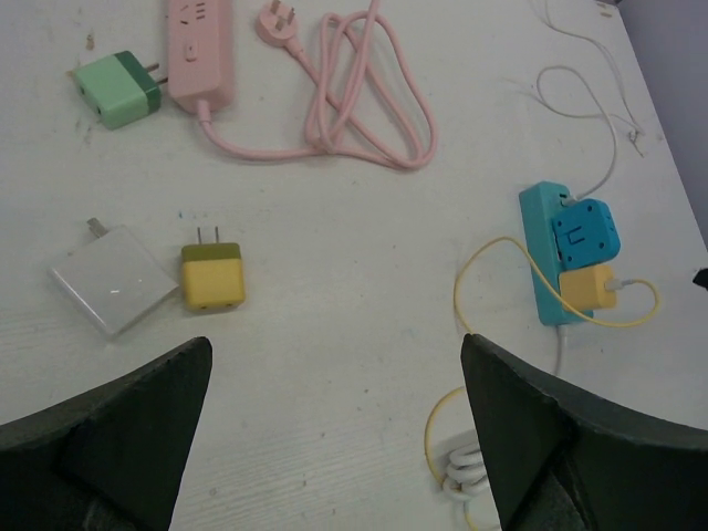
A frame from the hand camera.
Suppose the picture is mirrored left-to-right. Is the white charger then to the right or left of the yellow plug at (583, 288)?
(A) left (B) right
(B) right
To slide the yellow plug away from the white charger, which way do I push it, left or right, from the camera's view?
(A) right (B) left
(A) right
